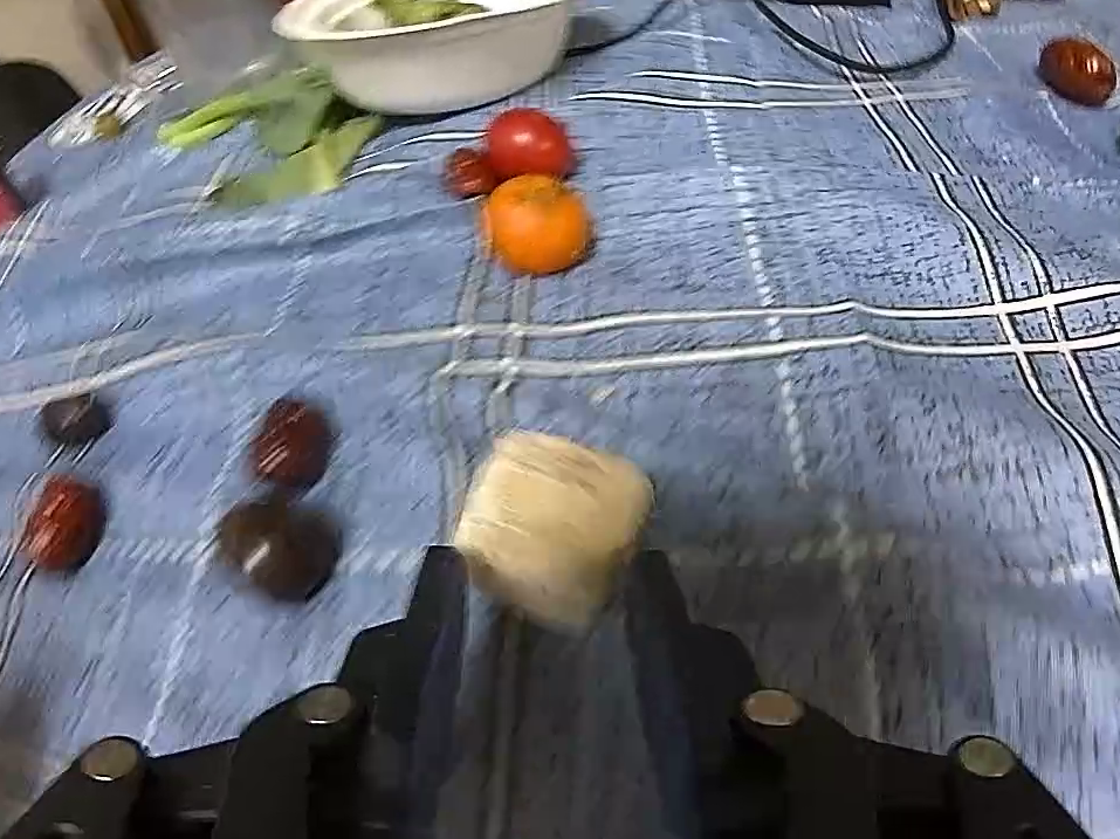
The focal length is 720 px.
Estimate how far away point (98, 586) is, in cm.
16.9
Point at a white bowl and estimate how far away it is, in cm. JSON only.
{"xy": [461, 62], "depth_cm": 27.7}
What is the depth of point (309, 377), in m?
0.206
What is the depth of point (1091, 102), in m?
0.232
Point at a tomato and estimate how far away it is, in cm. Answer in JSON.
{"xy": [526, 142], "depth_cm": 24.1}
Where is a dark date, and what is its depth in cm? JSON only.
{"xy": [64, 527], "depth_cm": 17.0}
